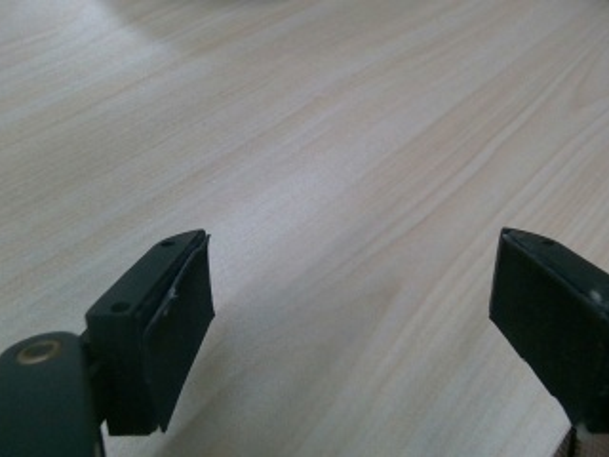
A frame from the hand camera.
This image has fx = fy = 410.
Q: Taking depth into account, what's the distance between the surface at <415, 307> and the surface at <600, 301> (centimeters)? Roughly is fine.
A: 8
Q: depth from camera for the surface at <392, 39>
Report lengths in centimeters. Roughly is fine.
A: 19
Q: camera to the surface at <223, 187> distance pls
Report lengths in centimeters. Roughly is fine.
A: 15
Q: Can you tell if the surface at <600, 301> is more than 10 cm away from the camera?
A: no
